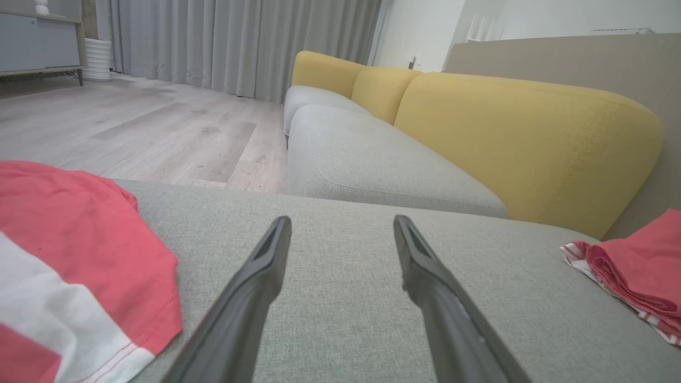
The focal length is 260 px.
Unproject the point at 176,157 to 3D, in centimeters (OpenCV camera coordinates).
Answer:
(-80.8, -22.5, 126.4)

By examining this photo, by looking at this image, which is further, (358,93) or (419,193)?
(358,93)

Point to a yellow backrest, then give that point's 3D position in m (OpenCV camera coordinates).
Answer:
(505, 132), at (0.517, -0.221, 0.802)

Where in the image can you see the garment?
(638, 271)

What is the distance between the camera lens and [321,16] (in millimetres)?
3066

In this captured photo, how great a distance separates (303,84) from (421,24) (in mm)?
1191

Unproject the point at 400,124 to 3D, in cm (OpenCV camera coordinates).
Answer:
(35.7, -46.4, 153.3)

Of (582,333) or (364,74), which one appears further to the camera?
(364,74)

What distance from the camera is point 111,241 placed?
18.9 cm

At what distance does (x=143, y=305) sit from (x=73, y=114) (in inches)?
81.75

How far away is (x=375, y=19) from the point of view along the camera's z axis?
319.5 cm

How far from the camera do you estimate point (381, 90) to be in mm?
1850

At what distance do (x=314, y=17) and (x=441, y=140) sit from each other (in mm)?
2857

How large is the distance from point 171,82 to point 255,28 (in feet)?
3.993

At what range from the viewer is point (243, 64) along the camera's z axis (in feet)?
10.275

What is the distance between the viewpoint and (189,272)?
0.201m

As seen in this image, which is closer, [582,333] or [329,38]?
[582,333]

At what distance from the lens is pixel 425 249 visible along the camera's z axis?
0.086m

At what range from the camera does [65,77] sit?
2.215 meters
